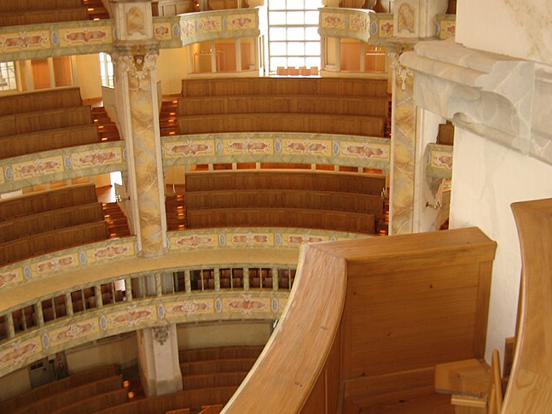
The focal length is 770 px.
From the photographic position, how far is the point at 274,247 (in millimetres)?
21671

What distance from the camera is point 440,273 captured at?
4533 millimetres

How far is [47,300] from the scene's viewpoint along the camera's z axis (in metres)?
20.6

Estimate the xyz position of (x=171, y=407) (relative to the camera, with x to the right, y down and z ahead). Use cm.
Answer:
(-295, 564, 2163)

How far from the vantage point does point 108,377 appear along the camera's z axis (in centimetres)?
2207

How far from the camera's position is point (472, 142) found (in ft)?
15.7

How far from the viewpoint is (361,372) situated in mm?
4612

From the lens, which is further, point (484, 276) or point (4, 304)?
point (4, 304)

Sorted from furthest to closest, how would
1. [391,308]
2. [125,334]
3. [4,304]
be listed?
1. [125,334]
2. [4,304]
3. [391,308]

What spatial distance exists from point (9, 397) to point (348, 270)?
19473mm

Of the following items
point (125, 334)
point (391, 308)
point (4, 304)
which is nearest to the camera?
point (391, 308)

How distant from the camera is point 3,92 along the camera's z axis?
23.6 meters

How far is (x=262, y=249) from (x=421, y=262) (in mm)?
17264

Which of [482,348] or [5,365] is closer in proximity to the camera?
[482,348]

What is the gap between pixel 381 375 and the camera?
15.2 ft

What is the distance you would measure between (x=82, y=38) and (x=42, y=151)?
3.07 metres

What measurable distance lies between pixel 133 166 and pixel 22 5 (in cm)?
507

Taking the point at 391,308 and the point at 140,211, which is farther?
the point at 140,211

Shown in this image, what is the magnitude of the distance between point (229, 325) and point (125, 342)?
3.19 m

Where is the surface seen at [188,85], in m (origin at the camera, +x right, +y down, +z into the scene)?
(-2.60, -3.59, 22.77)

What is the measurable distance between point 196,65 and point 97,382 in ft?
36.1

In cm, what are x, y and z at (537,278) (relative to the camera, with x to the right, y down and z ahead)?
(108, 30, 316)

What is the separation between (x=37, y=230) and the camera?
2085 centimetres
